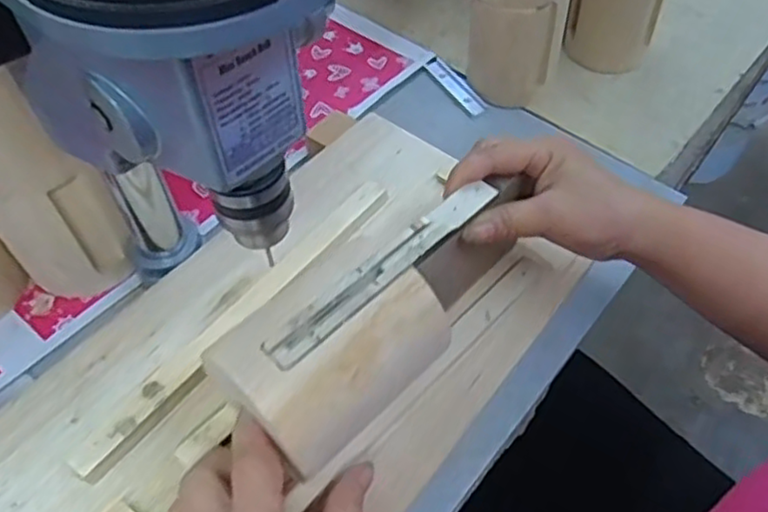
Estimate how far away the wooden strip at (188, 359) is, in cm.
41.3
